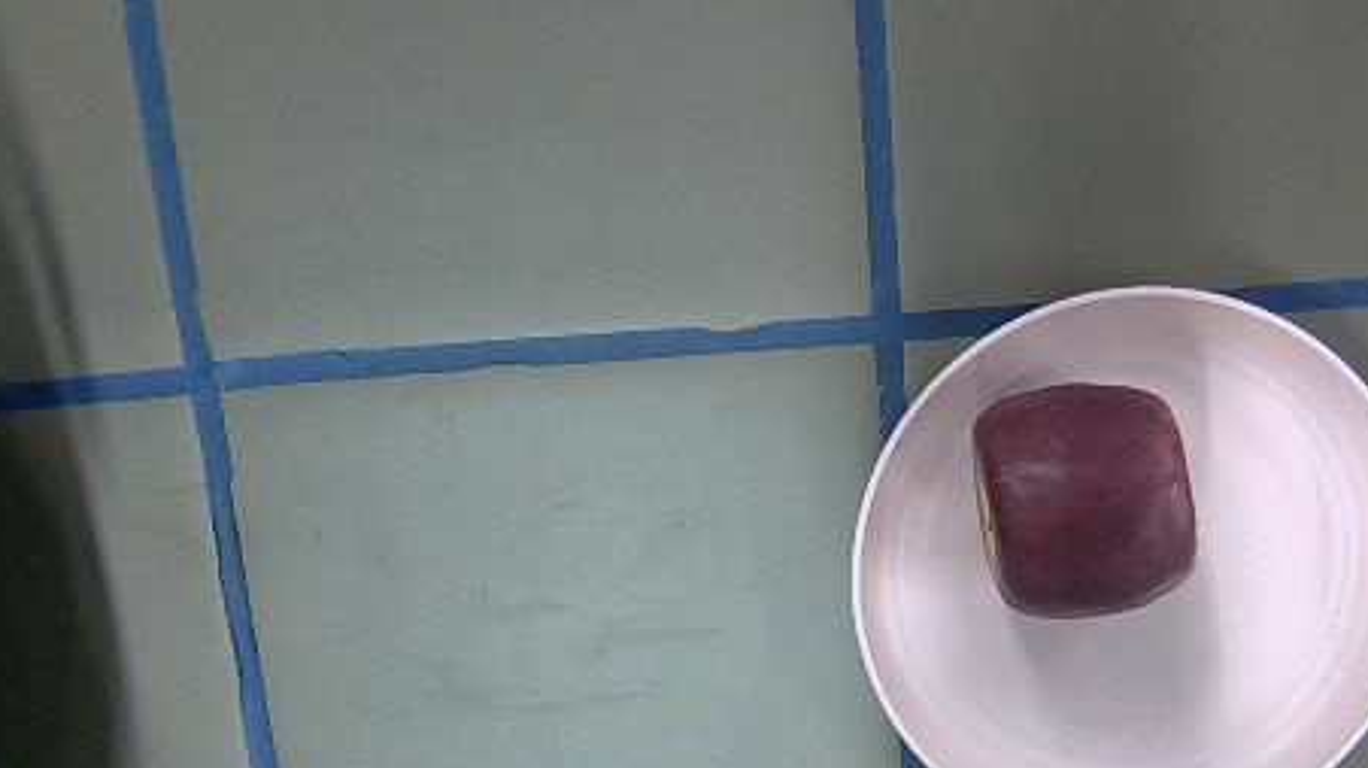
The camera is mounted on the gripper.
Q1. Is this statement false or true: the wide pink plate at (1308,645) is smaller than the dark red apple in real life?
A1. false

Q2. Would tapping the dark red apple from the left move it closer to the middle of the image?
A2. no

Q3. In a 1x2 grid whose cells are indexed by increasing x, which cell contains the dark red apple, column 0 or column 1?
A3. column 1

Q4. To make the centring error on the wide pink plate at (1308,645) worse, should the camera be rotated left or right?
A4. left

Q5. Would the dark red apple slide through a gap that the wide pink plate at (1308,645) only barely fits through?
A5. yes

